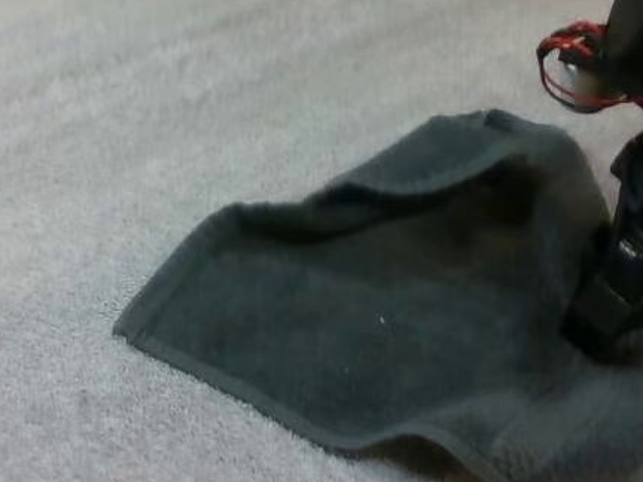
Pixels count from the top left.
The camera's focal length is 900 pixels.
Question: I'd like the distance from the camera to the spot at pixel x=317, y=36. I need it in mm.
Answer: 561 mm

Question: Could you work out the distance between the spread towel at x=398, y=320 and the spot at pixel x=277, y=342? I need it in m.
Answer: 0.060 m

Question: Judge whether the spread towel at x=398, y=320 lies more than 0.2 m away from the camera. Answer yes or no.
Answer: Yes

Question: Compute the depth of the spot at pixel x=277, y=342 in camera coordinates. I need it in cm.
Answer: 41.6 cm

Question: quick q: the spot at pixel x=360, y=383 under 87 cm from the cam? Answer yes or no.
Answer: Yes

